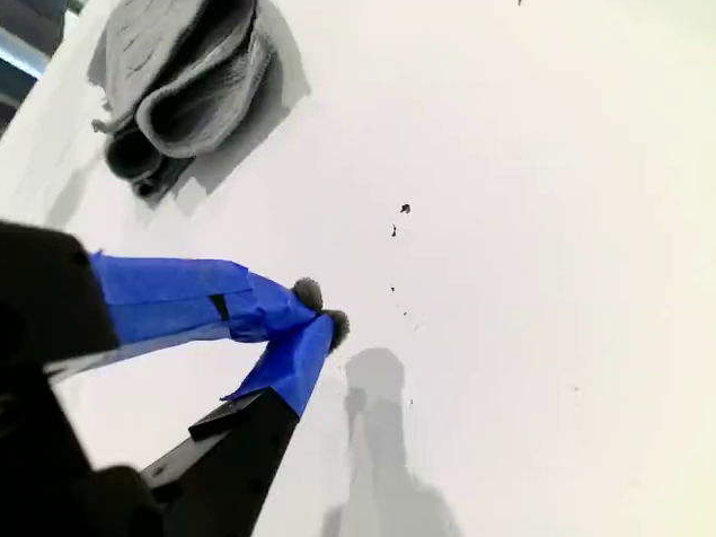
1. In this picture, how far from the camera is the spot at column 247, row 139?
9.0 inches.
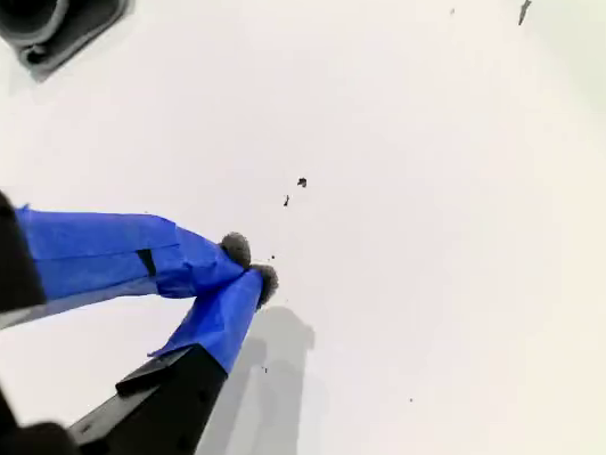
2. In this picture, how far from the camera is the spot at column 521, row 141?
6.0 inches.
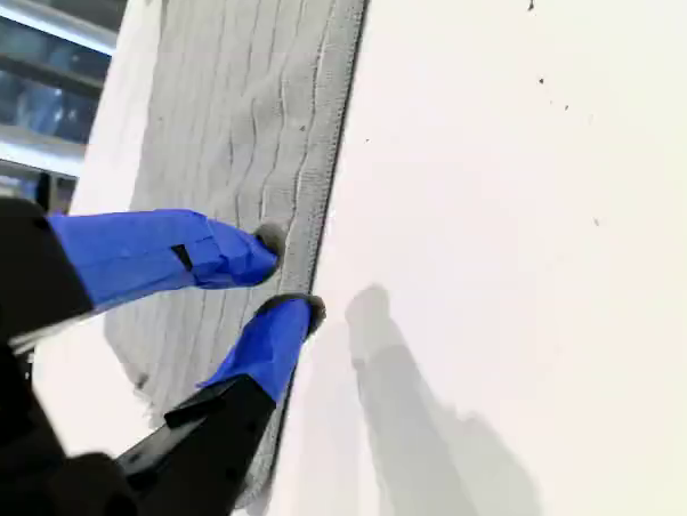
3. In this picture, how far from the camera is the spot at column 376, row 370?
5.7 inches.
